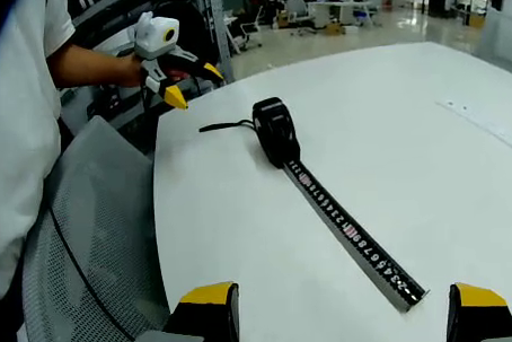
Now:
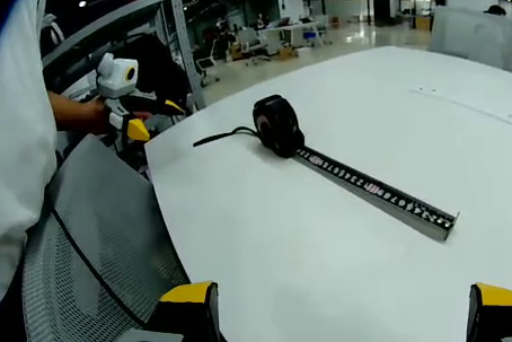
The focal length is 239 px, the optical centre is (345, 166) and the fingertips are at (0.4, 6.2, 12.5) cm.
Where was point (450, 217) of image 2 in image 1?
[421, 290]
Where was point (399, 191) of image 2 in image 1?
[376, 243]
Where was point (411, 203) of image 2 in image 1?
[384, 261]
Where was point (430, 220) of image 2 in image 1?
[396, 287]
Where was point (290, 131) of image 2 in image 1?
[285, 140]
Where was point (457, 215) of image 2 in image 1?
[428, 290]
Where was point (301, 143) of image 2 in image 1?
[296, 155]
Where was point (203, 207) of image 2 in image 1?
[189, 207]
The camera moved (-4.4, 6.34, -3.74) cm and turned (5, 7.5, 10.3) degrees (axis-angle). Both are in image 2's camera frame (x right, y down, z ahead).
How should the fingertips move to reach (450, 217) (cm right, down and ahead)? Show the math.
In image 1: (421, 290)
Lens distortion: too large to triangulate
Estimated depth ≈ 22.5 cm
Right of the camera ≈ 10.8 cm
Down from the camera ≈ 5.2 cm
Offset = (right, down, depth) - fingertips = (10.8, 5.2, 22.5) - (0.4, 6.2, 12.5) = (10.4, -1.0, 10.0) cm
If I closed now, would that point be between the fingertips? no
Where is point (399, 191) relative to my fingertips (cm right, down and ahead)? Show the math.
In image 1: (376, 243)
Lens distortion: small
Corrected for the turn = (376, 243) rotated by (-5, -7.5, -10.3) degrees = (361, 261)
Shift in y = 261 - 191 = 70 px
Pixels from centre = 261 - 166 = 95 px
Depth = (focal length × move down - pixels from centre × move ahead) / shift = (239 × 6.34 - 95 × (-3.74)) / 70 = (1515.26 - (-355.3)) / 70 = 1870.56 / 70 = 26.7 cm
Right of the camera ≈ 6.3 cm
Down from the camera ≈ 2.8 cm
Offset = (right, down, depth) - fingertips = (6.3, 2.8, 26.7) - (0.4, 6.2, 12.5) = (5.9, -3.4, 14.2) cm
If I closed now, would that point be between the fingertips? no
